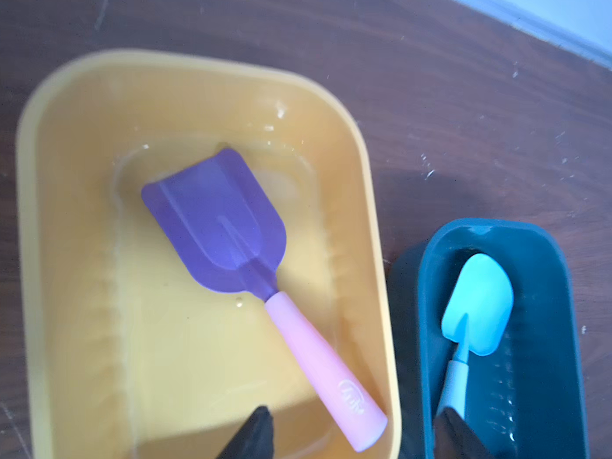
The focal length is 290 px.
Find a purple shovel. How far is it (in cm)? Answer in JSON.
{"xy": [222, 228], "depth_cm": 18.7}
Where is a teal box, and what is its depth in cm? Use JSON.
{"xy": [568, 300], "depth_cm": 26.0}
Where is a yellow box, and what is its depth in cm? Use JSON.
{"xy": [24, 232], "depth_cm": 12.0}
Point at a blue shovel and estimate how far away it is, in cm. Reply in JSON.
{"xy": [481, 306], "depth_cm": 28.2}
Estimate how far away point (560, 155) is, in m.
0.409
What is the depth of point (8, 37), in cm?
18.0
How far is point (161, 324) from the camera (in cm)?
19.0
